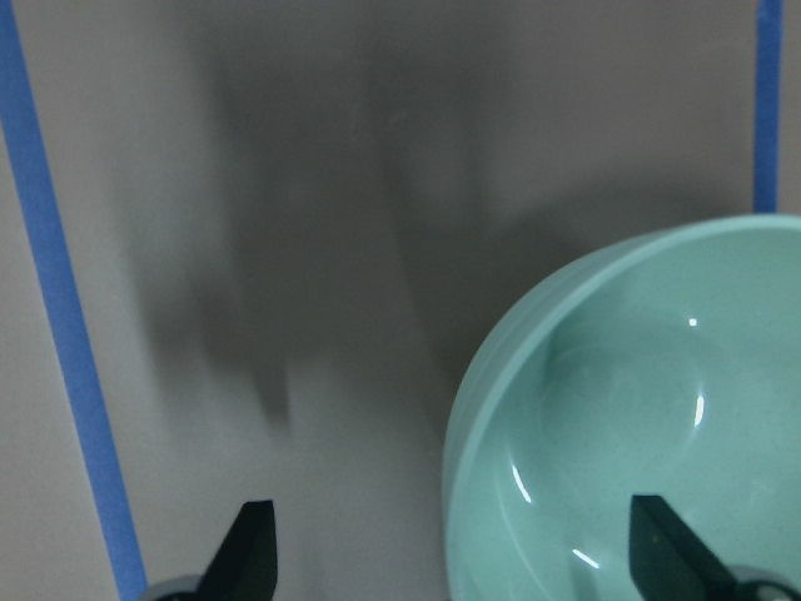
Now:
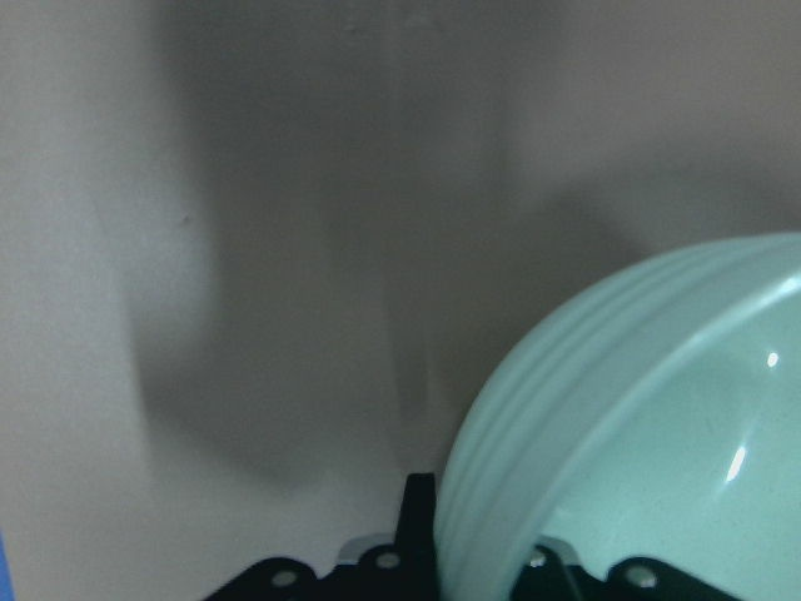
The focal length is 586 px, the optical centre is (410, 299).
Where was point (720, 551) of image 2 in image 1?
[709, 502]
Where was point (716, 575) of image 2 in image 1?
[709, 523]
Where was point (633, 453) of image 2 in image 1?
[621, 424]
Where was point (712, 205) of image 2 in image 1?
[657, 212]
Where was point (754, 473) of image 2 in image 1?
[729, 432]
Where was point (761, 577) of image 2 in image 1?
[749, 522]
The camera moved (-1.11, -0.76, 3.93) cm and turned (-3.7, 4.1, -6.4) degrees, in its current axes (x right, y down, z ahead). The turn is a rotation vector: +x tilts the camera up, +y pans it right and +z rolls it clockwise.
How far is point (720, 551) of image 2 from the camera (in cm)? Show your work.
Same point in image 1: (709, 502)
Lens distortion: small
Corrected for the turn = (709, 502) rotated by (3.7, -4.1, 6.4) degrees = (632, 483)
Disparity in x = 632 − 720 = -88 px
Pixels from centre = 632 − 410 = 222 px
Depth = (focal length × move right − pixels from centre × move ahead) ÷ disparity = (586 × (-1.11) − 222 × 3.93) ÷ (-88) = (-650.46 − 872.46) ÷ (-88) = -1522.92 ÷ (-88) = 17.3 cm
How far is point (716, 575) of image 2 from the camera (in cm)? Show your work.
Same point in image 1: (709, 523)
Lens distortion: small
Corrected for the turn = (709, 523) rotated by (3.7, -4.1, 6.4) degrees = (629, 502)
Disparity in x = 629 − 716 = -87 px
Pixels from centre = 629 − 410 = 219 px
Depth = (focal length × move right − pixels from centre × move ahead) ÷ disparity = (586 × (-1.11) − 219 × 3.93) ÷ (-87) = (-650.46 − 860.67) ÷ (-87) = -1511.13 ÷ (-87) = 17.4 cm
